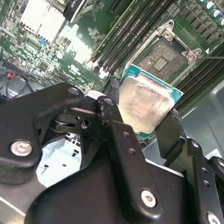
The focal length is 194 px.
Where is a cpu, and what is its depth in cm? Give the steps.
Pixel: (144, 104)
Edges: (119, 88), (165, 115)
Span in the image = √((165 − 119)² + (115 − 88)²) = 53 px
Actual span ≈ 4.1 cm
Distance from the camera = focal length × actual span / span in the image = 194 × 4.1 / 53 = 15.0 cm
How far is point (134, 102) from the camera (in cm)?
14.3
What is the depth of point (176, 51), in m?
0.265
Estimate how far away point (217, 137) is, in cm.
24.4
